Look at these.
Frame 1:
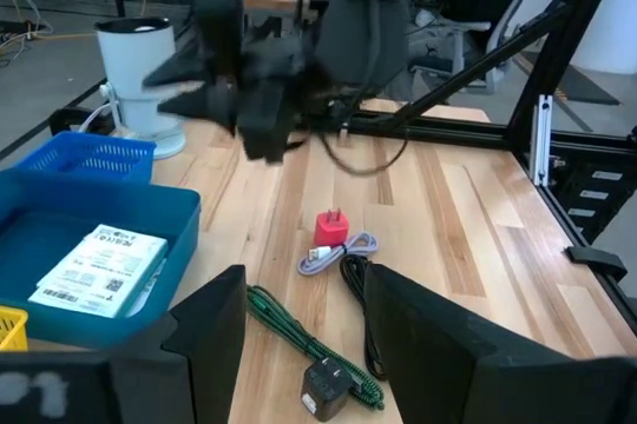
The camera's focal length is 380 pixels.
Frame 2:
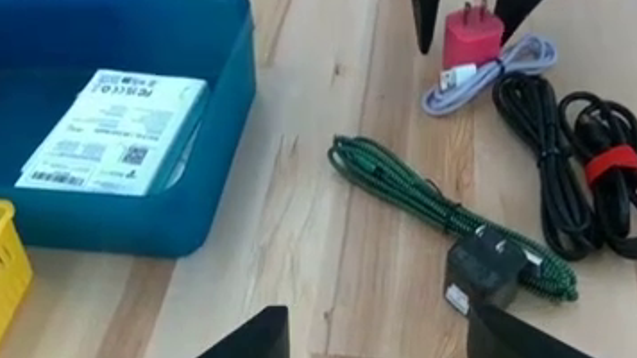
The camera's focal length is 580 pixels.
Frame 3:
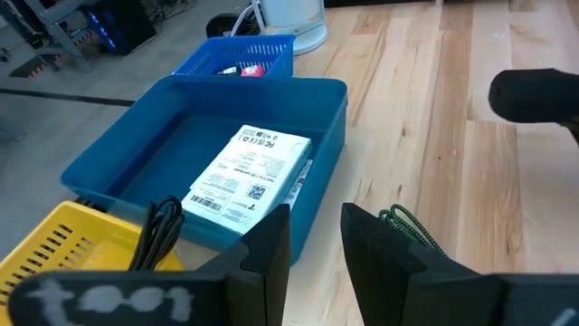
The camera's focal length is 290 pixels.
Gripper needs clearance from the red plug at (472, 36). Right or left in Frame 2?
left
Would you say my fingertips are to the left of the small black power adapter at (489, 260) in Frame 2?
yes
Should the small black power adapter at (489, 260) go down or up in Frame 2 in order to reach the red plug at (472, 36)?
up
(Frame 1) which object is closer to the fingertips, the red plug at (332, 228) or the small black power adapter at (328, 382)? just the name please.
the small black power adapter
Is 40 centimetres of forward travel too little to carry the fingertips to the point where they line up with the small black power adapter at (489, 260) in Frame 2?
no
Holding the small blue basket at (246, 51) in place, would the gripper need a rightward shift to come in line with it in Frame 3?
no
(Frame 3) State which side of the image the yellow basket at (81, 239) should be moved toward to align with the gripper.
right
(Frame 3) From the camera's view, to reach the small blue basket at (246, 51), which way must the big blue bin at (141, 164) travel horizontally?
right
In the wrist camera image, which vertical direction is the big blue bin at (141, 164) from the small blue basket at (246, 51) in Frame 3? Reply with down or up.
down
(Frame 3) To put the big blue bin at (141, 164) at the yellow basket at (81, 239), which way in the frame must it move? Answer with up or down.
down
